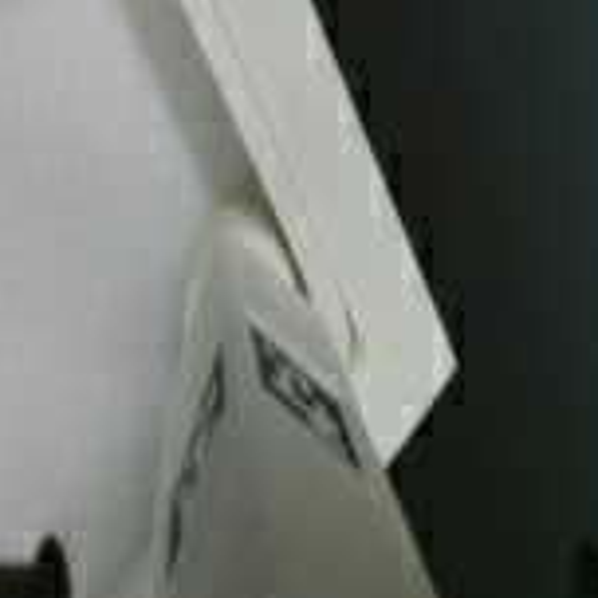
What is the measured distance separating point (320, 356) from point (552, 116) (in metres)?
0.113

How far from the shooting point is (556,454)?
227mm

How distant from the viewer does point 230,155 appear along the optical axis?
191 millimetres

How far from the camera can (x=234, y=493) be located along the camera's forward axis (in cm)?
7.8

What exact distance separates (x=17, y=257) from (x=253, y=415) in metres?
0.126

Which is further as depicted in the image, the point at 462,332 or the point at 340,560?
the point at 462,332

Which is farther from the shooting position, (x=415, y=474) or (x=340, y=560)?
(x=415, y=474)

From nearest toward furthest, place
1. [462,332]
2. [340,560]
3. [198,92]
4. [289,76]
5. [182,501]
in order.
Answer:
[340,560]
[182,501]
[289,76]
[198,92]
[462,332]

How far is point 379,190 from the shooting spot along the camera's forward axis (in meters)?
0.173

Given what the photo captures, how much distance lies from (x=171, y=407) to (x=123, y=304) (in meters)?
0.047

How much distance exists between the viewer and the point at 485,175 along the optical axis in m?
0.207

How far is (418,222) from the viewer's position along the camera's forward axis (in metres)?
0.206

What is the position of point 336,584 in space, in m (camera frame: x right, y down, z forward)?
(0.004, 0.018, 0.070)

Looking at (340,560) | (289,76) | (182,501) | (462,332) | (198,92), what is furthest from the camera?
(462,332)

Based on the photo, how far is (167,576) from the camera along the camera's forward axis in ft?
0.341

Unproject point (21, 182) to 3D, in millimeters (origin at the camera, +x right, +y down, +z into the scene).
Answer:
(-83, -19, 183)

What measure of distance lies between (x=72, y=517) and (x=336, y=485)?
138 millimetres

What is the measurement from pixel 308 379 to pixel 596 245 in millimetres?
142

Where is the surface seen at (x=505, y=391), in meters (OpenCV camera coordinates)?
(0.072, 0.018, 0.220)

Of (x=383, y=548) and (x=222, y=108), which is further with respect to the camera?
(x=222, y=108)

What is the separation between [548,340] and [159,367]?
13.3 cm

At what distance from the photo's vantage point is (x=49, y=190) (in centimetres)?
18.5

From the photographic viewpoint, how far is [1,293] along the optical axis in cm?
18.7
